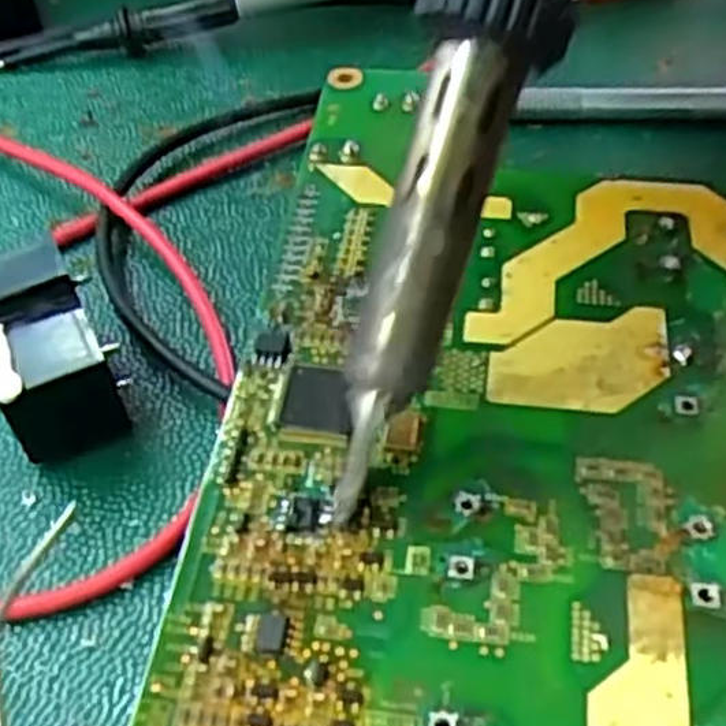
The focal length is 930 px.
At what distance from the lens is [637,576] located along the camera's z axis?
11.8cm

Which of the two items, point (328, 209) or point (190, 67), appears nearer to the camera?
point (328, 209)

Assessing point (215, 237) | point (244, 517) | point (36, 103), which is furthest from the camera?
point (36, 103)

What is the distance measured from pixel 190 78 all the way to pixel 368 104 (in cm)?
9.2

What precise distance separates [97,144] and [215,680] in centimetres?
16.9

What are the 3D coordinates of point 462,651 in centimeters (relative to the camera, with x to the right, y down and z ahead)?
(1.2, 3.5, 11.3)

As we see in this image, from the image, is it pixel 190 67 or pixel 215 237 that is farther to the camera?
pixel 190 67

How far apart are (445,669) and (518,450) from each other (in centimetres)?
3.5

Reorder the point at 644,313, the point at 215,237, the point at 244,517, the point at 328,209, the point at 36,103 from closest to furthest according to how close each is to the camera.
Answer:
the point at 244,517
the point at 644,313
the point at 328,209
the point at 215,237
the point at 36,103

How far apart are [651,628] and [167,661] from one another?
6.0 centimetres

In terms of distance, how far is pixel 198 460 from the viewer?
17.5 centimetres

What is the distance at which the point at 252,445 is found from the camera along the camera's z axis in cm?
13.5

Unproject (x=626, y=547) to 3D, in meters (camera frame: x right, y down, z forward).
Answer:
(0.035, 0.024, 0.121)

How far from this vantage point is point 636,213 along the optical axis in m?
0.164

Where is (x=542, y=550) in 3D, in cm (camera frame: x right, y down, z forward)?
(2.4, 2.5, 12.1)

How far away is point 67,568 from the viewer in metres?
0.161

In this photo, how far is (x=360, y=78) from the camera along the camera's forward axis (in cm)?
19.5

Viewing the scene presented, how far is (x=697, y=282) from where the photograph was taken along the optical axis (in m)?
0.153

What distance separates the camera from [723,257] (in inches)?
6.15

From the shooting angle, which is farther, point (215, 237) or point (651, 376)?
point (215, 237)

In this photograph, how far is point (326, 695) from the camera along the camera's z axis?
0.110 meters

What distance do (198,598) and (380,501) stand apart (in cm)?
2.8
